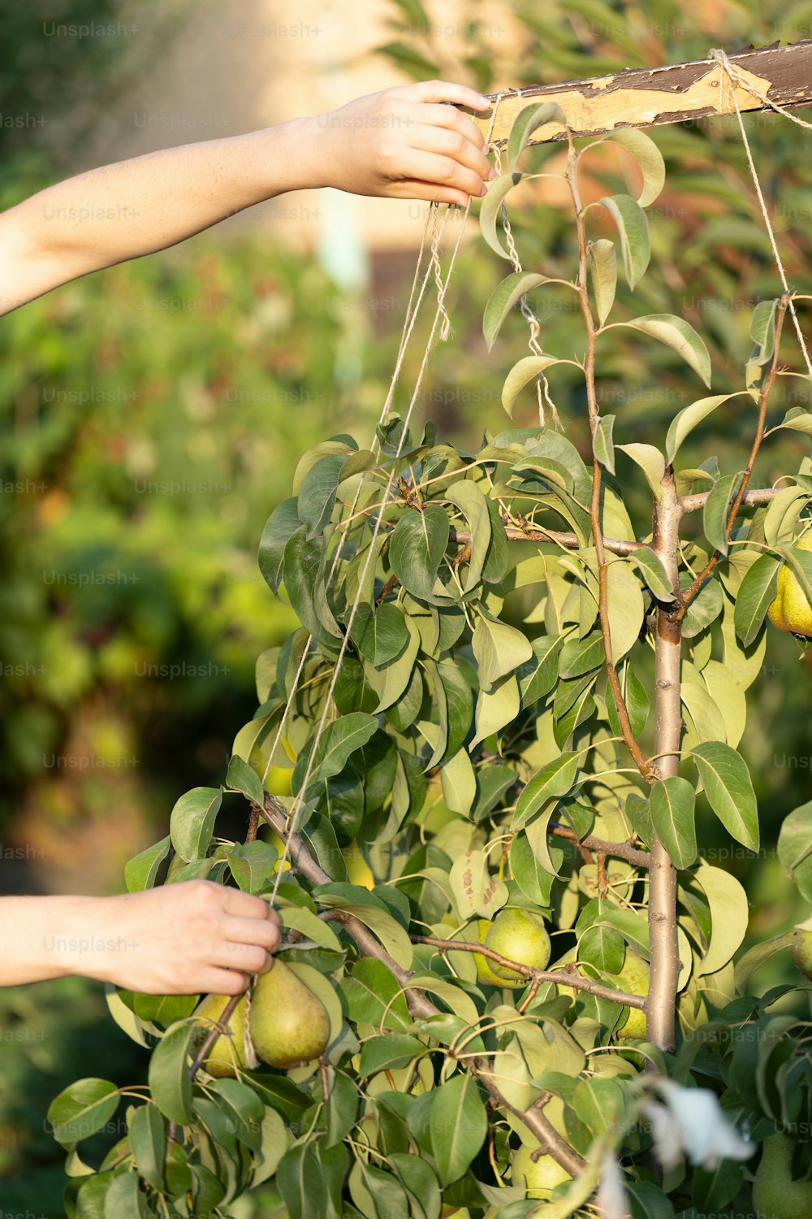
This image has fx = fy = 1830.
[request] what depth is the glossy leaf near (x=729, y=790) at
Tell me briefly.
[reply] The glossy leaf near (x=729, y=790) sits 125 centimetres from the camera.
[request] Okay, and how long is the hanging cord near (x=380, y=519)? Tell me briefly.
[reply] Tip to tip, the hanging cord near (x=380, y=519) measures about 57 centimetres.
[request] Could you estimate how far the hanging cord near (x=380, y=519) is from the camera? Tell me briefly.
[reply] The distance from the camera to the hanging cord near (x=380, y=519) is 131 centimetres.
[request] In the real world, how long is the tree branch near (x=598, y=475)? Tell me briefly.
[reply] Along its longest axis, the tree branch near (x=598, y=475) measures 44 centimetres.
